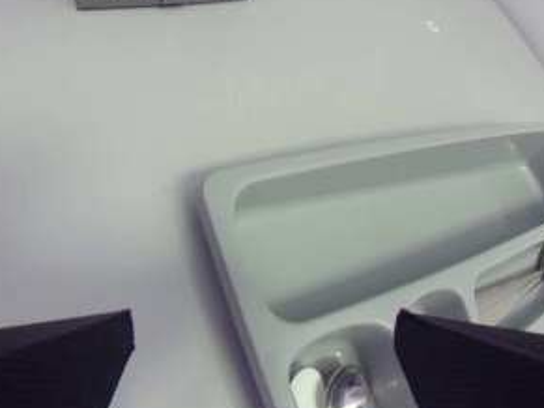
> Between pixel [346, 154] and pixel [391, 320], what's closest to the camera? Reply in plain English.
In the depth comparison of pixel [346, 154] and pixel [391, 320], the closer one is pixel [391, 320].
> camera to the drawer organizer seen at [232, 223] distance pls
Reply in plain English.
The range from the camera to the drawer organizer seen at [232, 223] is 19.8 cm.
> How far off is pixel [204, 251] from whoever took this picture? Reply in plain English.
The depth of pixel [204, 251] is 22.2 cm.
> Could you figure out which of pixel [38, 341] and pixel [419, 36] is farther away? Reply in plain English.
Of pixel [38, 341] and pixel [419, 36], the more remote from the camera is pixel [419, 36].
> Distance from pixel [204, 251] to the drawer organizer seen at [232, 223]? Reply in plain English.
A string stretched from the drawer organizer seen at [232, 223] to pixel [204, 251] would measure 3.4 cm.
